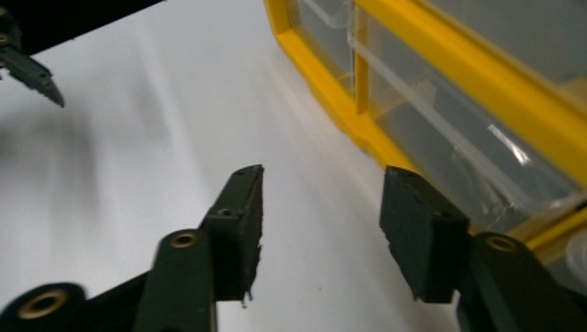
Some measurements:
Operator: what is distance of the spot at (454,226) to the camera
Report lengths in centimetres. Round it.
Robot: The spot at (454,226) sits about 7 centimetres away.
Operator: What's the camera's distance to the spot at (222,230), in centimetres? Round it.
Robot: I'd say 7 centimetres.
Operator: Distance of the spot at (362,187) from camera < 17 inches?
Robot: Yes
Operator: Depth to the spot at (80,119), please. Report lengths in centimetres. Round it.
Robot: The camera is 30 centimetres from the spot at (80,119).
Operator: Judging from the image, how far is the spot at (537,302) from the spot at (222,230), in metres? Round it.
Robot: Estimated: 0.06 metres.
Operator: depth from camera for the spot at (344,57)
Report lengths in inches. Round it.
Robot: Approximately 9 inches.
